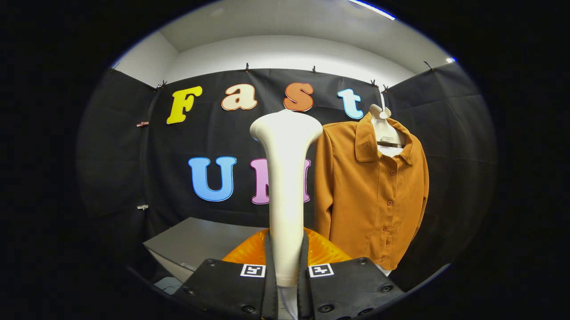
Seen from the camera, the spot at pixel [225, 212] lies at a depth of 0.833 metres.
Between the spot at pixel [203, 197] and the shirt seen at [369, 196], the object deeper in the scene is the spot at pixel [203, 197].
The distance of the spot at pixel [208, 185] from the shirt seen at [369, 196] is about 0.872 metres.
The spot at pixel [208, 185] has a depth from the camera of 0.821 metres.
